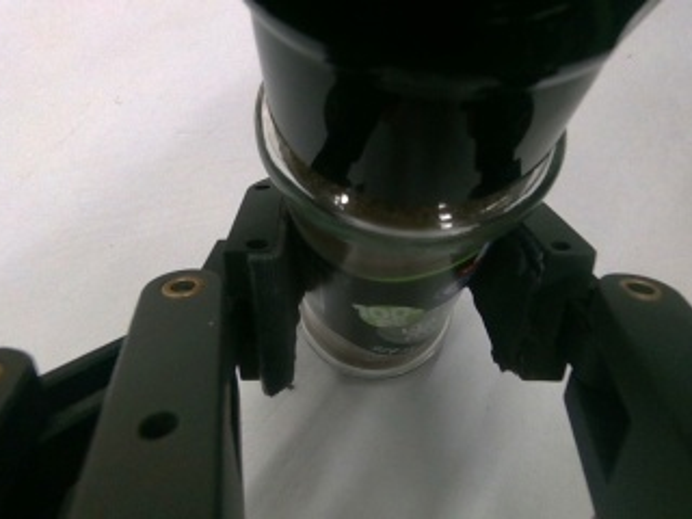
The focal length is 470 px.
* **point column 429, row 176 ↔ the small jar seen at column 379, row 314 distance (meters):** 0.035
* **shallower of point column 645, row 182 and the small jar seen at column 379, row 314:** small jar seen at column 379, row 314
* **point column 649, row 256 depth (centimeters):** 14.3
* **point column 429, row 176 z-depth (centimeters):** 4.9
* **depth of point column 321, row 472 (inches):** 4.5
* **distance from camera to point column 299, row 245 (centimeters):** 7.9
